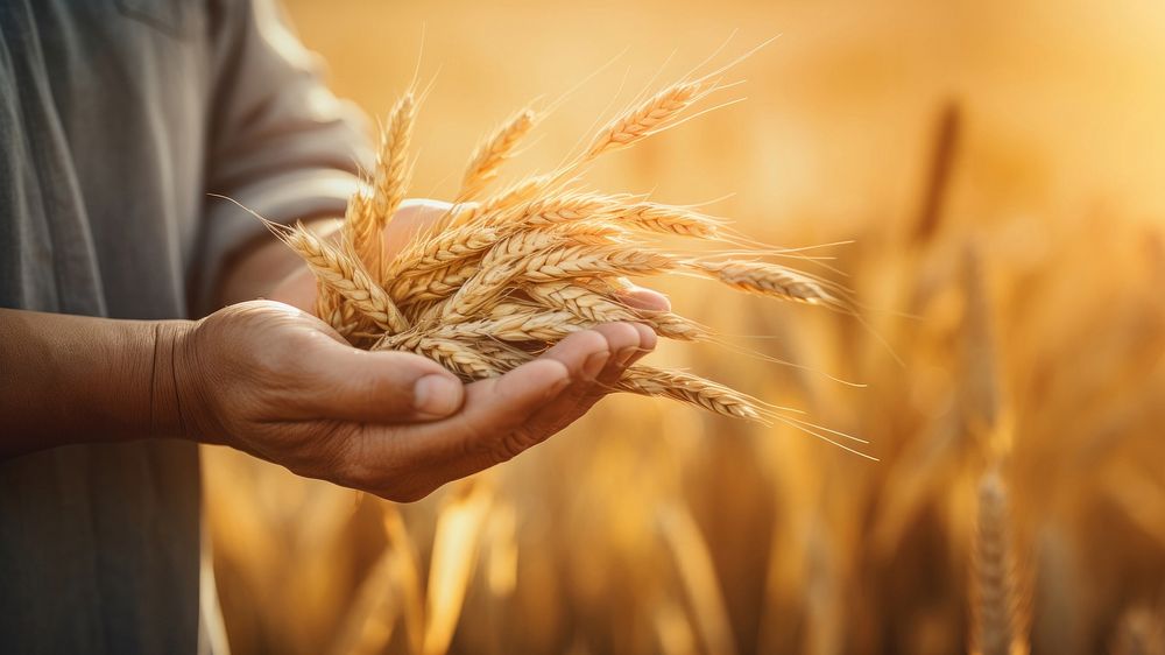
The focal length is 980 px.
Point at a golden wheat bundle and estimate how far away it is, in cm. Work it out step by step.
Pixel: (534, 262)
Edges: (277, 234), (837, 295)
Size in the image = √((837 − 277)² + (295 − 234)²) = 563 px
True size ≈ 20.6 cm
Depth = focal length × true size / size in the image = 980 × 20.6 / 563 = 35.9 cm
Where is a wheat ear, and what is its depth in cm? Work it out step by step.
Pixel: (345, 277)
Edges: (286, 229), (407, 329)
Size in the image = √((407 − 286)² + (329 − 229)²) = 157 px
True size ≈ 5.9 cm
Depth = focal length × true size / size in the image = 980 × 5.9 / 157 = 36.8 cm
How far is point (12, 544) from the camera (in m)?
0.396
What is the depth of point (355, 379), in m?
0.330
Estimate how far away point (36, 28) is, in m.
0.402
